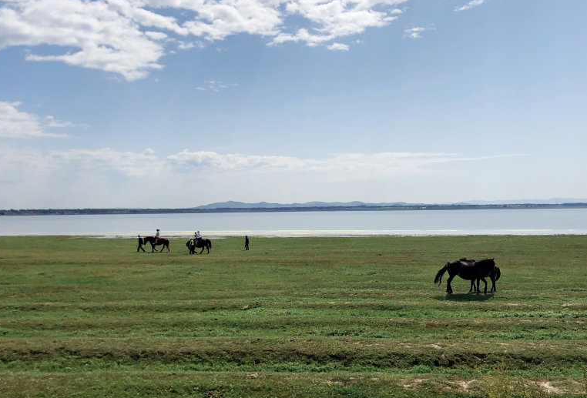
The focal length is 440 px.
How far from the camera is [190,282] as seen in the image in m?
30.5

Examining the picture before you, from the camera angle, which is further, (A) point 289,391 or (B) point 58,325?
(B) point 58,325

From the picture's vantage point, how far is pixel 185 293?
2643 cm

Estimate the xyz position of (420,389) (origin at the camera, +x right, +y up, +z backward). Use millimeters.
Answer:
(3739, -5611, -12976)

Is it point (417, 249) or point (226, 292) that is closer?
point (226, 292)

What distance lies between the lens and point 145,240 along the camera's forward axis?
54952 millimetres

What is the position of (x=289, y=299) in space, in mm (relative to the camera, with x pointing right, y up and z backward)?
(-192, -5531, -24534)

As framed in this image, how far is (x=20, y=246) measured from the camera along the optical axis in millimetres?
63740

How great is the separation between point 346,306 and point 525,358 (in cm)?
941

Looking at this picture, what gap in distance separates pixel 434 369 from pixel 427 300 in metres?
9.12

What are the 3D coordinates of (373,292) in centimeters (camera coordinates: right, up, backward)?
(470, -546, -2572)

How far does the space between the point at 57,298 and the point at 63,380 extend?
13125mm

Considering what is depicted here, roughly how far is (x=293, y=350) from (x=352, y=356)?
212cm

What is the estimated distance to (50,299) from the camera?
2562 centimetres

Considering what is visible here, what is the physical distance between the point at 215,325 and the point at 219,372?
505 centimetres

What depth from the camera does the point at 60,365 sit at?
51.8 feet

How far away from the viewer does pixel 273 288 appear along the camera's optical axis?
2776 centimetres

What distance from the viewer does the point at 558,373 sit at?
13685 mm

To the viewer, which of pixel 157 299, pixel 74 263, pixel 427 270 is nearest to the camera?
pixel 157 299

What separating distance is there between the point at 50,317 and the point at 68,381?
8.84 metres

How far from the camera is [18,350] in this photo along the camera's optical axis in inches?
656

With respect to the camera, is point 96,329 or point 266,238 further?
point 266,238

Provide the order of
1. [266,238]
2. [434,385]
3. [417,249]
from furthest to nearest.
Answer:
[266,238]
[417,249]
[434,385]
